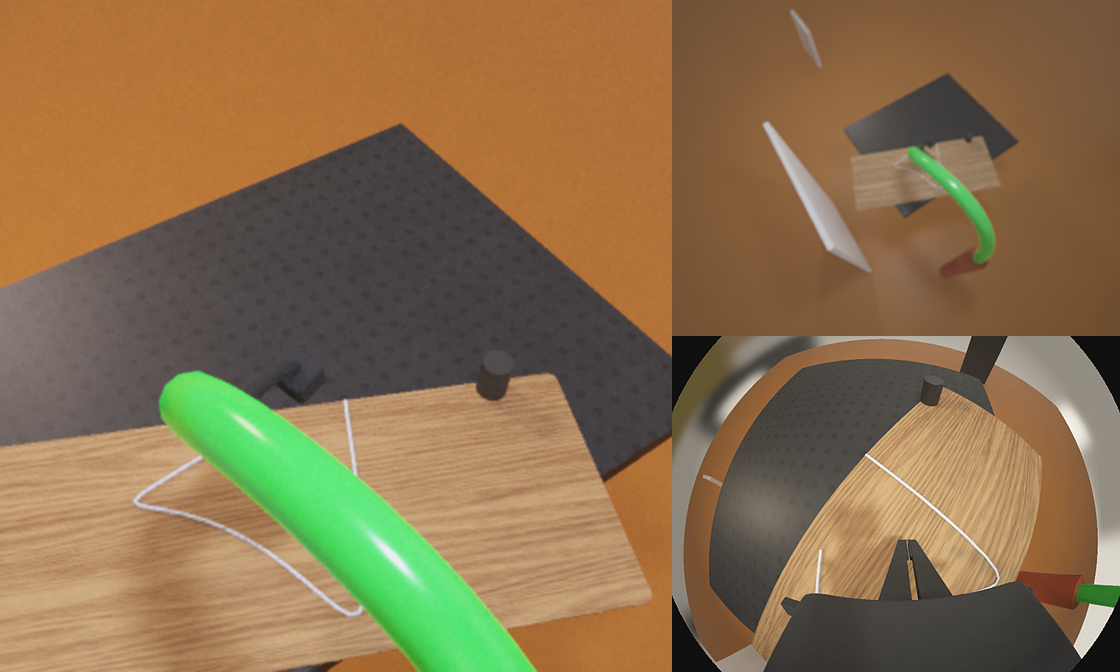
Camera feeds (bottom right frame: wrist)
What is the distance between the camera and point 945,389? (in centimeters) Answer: Estimated at 24.2 centimeters.
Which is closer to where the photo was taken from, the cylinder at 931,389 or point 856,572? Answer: It looks like point 856,572 is nearer.
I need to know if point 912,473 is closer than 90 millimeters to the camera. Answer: No.
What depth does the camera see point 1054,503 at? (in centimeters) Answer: I'd say 110.0 centimeters.
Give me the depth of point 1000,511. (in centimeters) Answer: 17.6 centimeters or so.
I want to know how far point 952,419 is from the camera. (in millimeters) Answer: It's 215 millimeters away.
